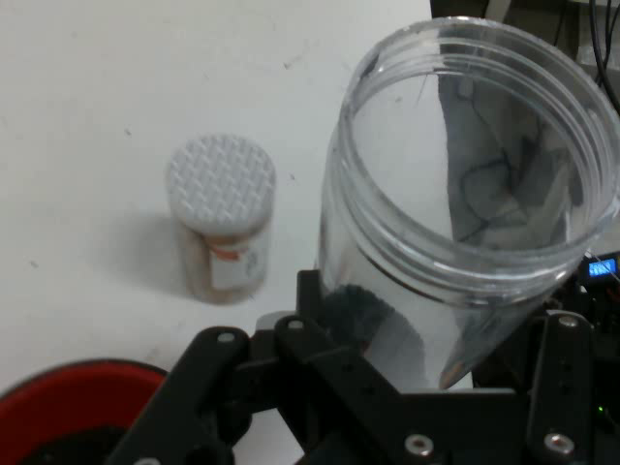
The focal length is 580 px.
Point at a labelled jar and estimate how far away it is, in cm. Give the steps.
Position in the image: (220, 178)
Endpoints: (175, 218), (269, 218)
Span in the image = 269 − 175 = 94 px
Real span ≈ 5.5 cm
Distance = focal length × real span / span in the image = 580 × 5.5 / 94 = 33.9 cm
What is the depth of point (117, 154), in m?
0.488
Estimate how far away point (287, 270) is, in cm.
44.8
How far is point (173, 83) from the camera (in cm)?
53.5
